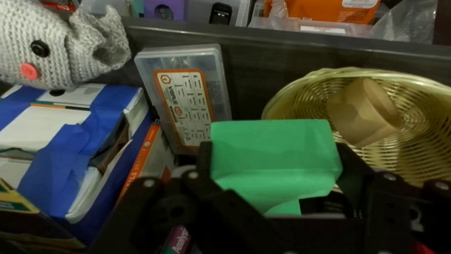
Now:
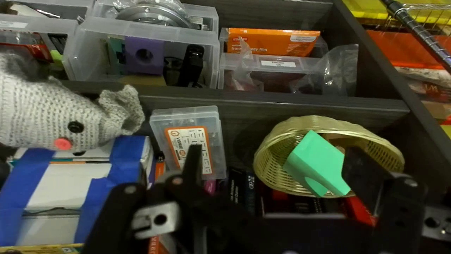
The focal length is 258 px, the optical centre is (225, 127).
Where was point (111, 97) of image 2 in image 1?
[88, 20]
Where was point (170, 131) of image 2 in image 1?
[159, 75]
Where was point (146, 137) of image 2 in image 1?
[139, 88]
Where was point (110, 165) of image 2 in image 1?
[89, 112]
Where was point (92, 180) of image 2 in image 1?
[64, 125]
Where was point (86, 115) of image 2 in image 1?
[49, 32]
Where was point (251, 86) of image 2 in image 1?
hidden
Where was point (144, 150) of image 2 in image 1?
[132, 101]
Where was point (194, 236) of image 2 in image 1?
on the gripper
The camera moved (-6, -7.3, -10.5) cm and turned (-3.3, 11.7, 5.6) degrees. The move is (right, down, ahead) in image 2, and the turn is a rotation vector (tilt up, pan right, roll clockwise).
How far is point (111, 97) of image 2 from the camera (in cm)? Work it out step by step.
Match in image 1: (88, 20)
Lens distortion: small
With the camera's turn undone = (88, 20) rotated by (3.3, -11.7, -5.6) degrees = (-7, 3)
Parallax in x = -7 - 111 = -118 px
Pixels from centre = -7 - 225 = -232 px
Depth = (focal length * move right - pixels from centre * move ahead) / parallax = (258 * (-6) - (-232) * (-10.5)) / (-118) = (-1548 - 2436) / (-118) = -3984 / (-118) = 33.8 cm
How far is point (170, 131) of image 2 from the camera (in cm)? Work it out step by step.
Match in image 1: (159, 75)
Lens distortion: small
With the camera's turn undone = (159, 75) rotated by (3.3, -11.7, -5.6) degrees = (91, 65)
Parallax in x = 91 - 170 = -79 px
Pixels from centre = 91 - 225 = -134 px
Depth = (focal length * move right - pixels from centre * move ahead) / parallax = (258 * (-6) - (-134) * (-10.5)) / (-79) = (-1548 - 1407) / (-79) = -2955 / (-79) = 37.4 cm
